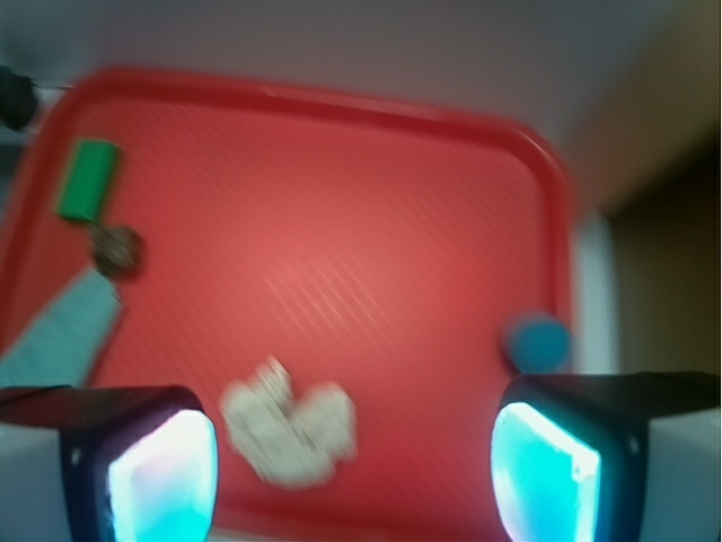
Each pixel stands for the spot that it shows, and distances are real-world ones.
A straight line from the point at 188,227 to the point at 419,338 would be 180 mm long.
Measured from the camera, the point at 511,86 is 272 mm away.
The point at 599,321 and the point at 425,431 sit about 157 mm from each other.
